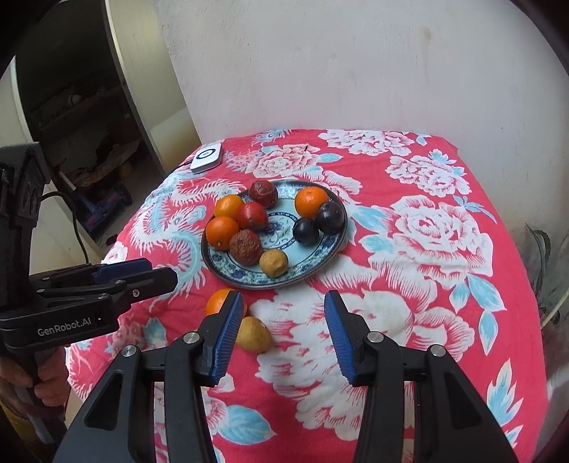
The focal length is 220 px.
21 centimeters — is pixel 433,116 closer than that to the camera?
Nope.
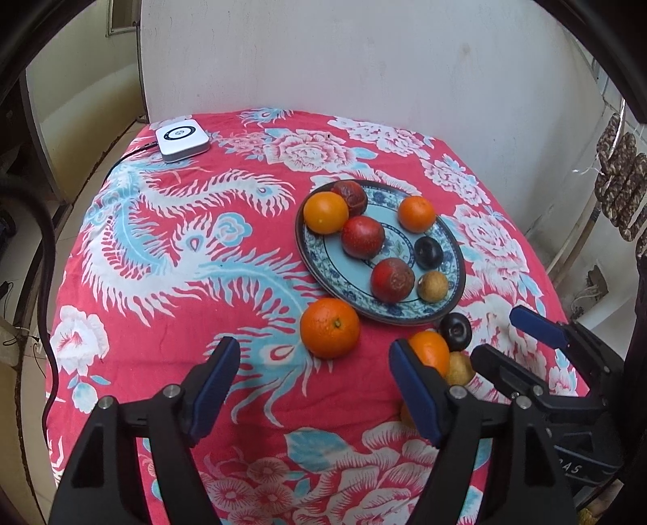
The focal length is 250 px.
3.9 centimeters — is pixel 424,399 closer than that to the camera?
Nope.
